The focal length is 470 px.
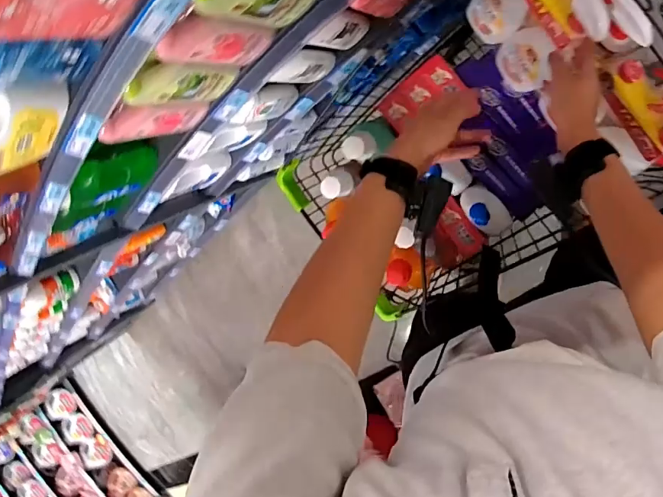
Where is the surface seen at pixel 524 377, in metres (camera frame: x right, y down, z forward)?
(0.148, 0.108, 0.347)

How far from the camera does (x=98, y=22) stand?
1.359 feet

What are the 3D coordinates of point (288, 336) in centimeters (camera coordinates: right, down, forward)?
(-3.9, 7.4, 39.2)

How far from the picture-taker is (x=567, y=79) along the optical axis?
17.54 inches

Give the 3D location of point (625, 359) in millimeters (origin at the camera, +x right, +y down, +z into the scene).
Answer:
(314, 136, 439)

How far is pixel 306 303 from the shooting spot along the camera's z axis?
0.409 meters

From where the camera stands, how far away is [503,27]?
0.632 m

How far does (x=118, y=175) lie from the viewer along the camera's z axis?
2.835ft

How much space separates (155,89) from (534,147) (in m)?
0.666

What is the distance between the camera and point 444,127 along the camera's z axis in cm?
50.3

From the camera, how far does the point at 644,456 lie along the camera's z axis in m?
0.204

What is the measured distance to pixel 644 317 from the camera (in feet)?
1.186

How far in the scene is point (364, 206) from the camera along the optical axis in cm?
46.1
